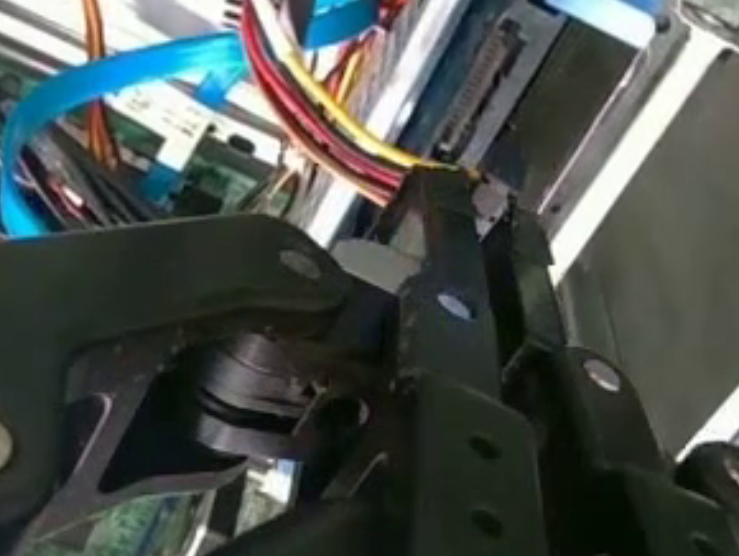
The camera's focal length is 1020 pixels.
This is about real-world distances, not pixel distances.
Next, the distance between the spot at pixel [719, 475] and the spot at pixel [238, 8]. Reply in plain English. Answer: 10.4 cm
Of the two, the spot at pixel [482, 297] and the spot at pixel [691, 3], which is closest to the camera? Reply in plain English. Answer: Pretty sure it's the spot at pixel [482, 297].
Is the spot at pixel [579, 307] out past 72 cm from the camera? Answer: nope
